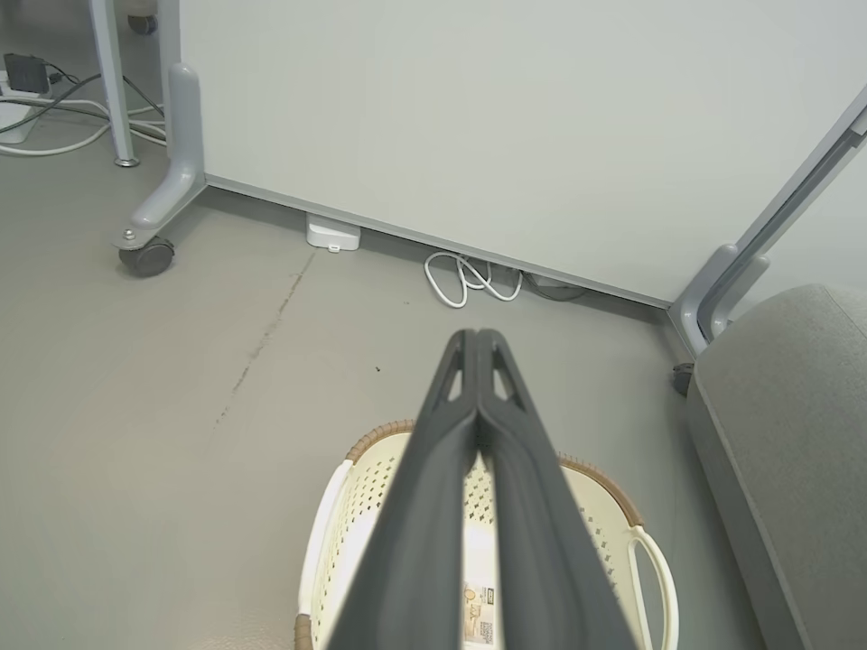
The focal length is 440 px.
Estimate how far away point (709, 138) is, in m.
0.69
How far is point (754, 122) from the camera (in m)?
0.68
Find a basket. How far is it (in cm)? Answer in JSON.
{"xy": [609, 522], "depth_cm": 44.2}
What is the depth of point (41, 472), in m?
0.42
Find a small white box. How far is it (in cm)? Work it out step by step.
Position in the image: (335, 236)
Endpoints: (307, 228), (359, 243)
Apparent size = √((359 − 307)² + (243 − 228)²) = 54 px
Real size ≈ 9.4 cm
Depth = focal length × real size / apparent size = 440 × 9.4 / 54 = 76.6 cm
